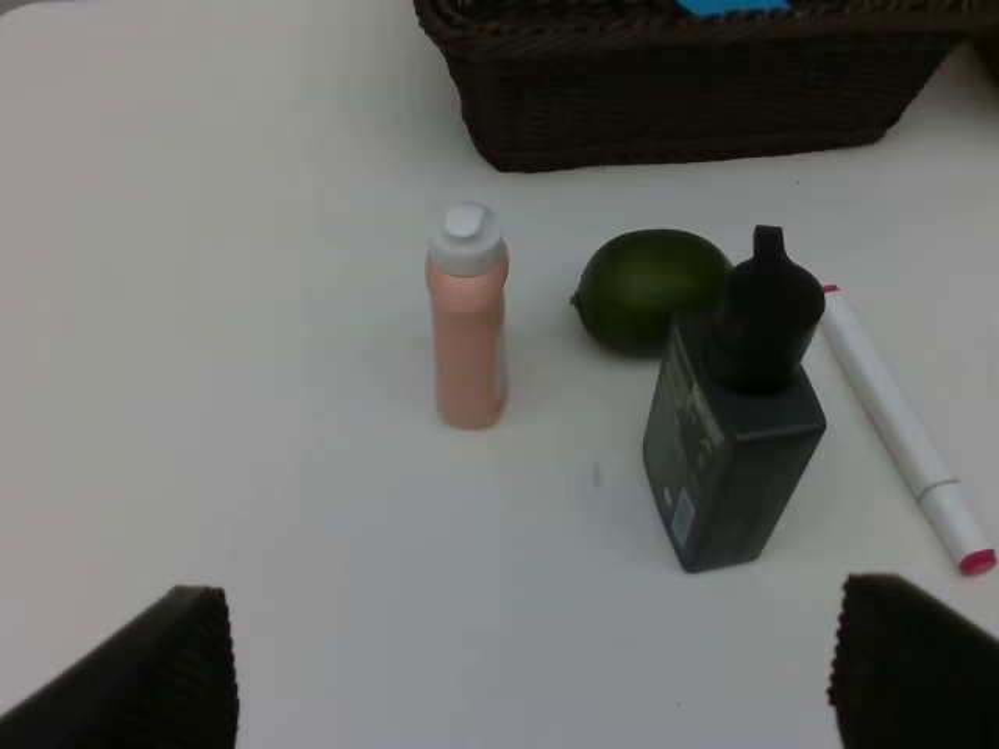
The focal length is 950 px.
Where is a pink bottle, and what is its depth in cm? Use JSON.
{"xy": [465, 261], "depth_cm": 35.3}
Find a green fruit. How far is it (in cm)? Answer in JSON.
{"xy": [647, 276], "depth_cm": 43.2}
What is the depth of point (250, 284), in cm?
49.0
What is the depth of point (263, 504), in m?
0.412
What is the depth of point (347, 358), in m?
0.462
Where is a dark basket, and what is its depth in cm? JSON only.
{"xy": [570, 85], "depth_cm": 48.3}
